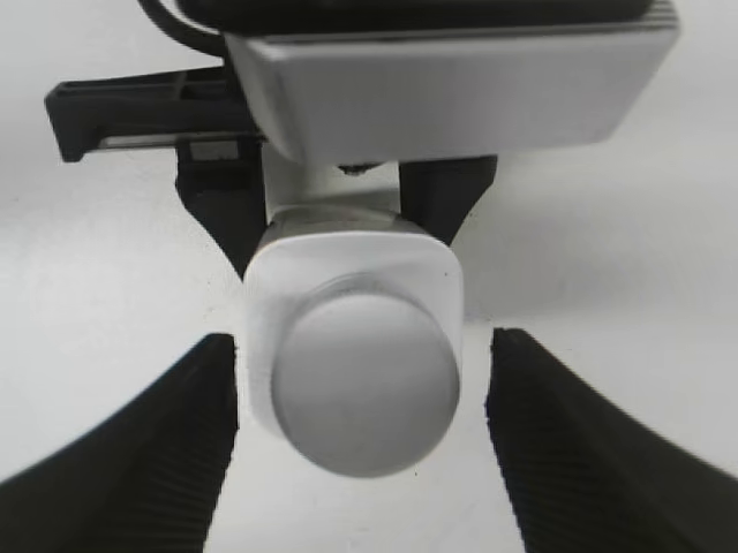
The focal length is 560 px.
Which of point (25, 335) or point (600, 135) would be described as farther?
point (25, 335)

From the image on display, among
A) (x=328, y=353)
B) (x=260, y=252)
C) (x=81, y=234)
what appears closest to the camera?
(x=328, y=353)

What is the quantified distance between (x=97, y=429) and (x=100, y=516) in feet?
0.079

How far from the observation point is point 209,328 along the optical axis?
0.784 feet

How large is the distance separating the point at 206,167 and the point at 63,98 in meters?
0.040

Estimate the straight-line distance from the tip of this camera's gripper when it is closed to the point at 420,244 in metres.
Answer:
0.035

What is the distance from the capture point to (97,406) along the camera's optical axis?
0.798ft

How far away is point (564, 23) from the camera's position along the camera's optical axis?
0.264 feet

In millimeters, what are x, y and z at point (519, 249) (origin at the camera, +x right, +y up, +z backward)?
(62, 3, -238)

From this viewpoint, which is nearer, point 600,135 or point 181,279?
point 600,135

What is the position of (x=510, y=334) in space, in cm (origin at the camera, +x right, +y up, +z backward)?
(2.8, -1.6, -11.6)

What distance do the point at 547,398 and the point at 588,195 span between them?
165mm

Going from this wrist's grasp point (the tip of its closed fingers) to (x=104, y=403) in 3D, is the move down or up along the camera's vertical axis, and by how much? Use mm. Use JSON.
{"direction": "down", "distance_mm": 38}

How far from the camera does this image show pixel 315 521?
0.842 feet

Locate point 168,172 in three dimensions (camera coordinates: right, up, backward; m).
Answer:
(-0.081, 0.033, -0.227)

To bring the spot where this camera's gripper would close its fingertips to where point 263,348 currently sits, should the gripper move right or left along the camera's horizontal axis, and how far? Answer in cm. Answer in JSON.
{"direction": "left", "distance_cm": 2.5}

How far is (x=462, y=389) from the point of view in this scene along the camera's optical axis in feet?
0.814

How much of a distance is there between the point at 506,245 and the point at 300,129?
0.169 metres

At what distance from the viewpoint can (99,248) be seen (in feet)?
0.758

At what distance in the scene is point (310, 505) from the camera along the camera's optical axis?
0.838 feet

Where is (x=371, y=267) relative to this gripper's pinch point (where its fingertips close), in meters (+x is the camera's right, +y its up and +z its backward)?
(0.001, 0.023, -0.012)

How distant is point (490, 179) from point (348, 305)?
8.1cm

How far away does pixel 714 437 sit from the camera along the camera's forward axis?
0.254m

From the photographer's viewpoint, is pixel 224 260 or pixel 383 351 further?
pixel 224 260

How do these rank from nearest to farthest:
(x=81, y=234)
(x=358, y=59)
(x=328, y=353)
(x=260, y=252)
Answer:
1. (x=358, y=59)
2. (x=328, y=353)
3. (x=260, y=252)
4. (x=81, y=234)

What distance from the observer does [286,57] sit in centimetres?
7.5

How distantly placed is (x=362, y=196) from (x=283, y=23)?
15.7 centimetres
